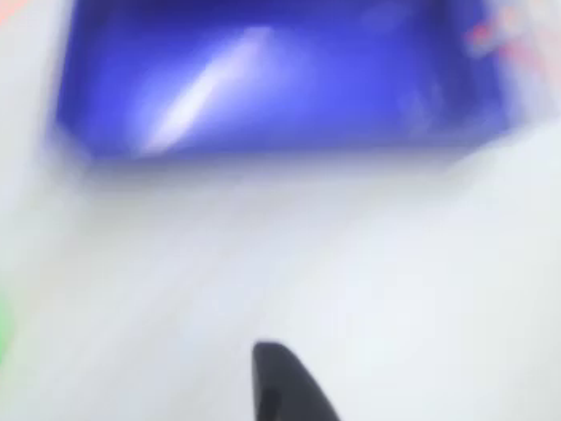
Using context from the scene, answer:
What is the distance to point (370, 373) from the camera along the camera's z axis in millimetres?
277

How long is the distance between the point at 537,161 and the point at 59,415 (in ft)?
0.96

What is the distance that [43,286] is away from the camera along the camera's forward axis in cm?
30.3

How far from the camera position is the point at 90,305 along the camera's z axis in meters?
0.30

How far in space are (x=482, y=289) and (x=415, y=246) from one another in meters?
0.04

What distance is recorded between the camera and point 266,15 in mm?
357

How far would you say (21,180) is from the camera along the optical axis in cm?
32.6

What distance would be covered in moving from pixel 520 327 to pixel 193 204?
171 millimetres

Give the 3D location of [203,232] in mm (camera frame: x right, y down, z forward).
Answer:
(-43, 12, 315)

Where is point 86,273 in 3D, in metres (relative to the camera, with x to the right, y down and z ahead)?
(-0.111, 0.037, 0.308)

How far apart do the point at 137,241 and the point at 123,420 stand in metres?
0.10

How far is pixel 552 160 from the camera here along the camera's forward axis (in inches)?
13.70

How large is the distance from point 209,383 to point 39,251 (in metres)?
0.13

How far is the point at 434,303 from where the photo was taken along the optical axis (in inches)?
11.74

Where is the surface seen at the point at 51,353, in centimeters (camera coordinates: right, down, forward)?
(-12.2, 7.8, 28.3)

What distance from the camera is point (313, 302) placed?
29.6 centimetres

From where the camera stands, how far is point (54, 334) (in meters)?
0.29

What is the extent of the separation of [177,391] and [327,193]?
0.14 meters
